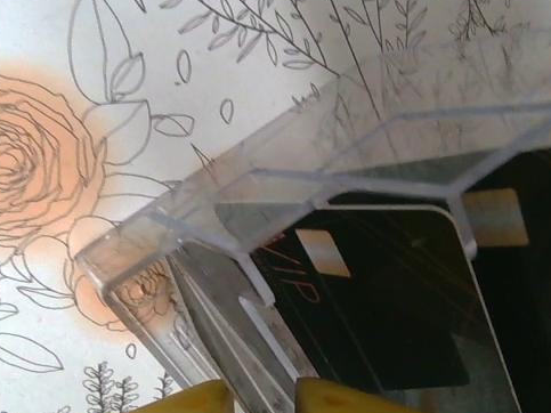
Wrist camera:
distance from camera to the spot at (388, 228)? about 6.8 cm
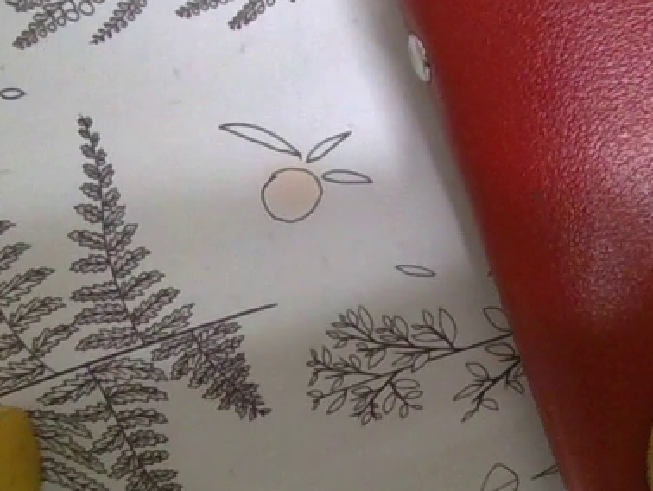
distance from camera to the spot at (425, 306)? about 10.1 cm
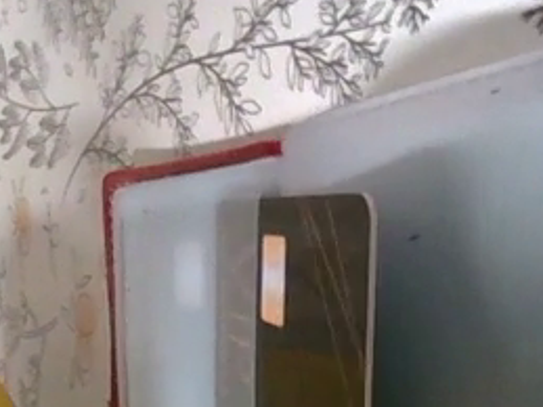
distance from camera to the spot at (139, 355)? about 16.1 cm
